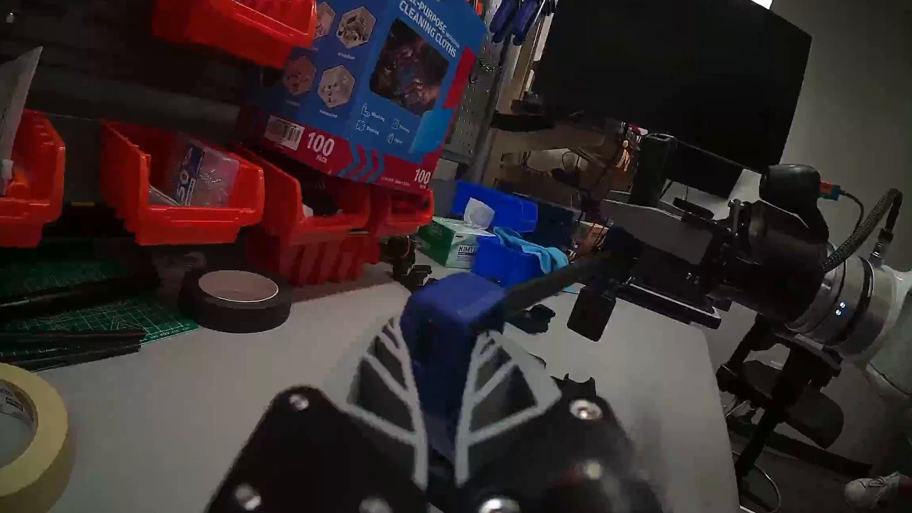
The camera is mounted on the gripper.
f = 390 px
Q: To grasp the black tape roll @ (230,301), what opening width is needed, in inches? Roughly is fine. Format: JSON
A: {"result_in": 4}
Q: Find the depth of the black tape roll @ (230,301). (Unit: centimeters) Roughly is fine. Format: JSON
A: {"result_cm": 35}
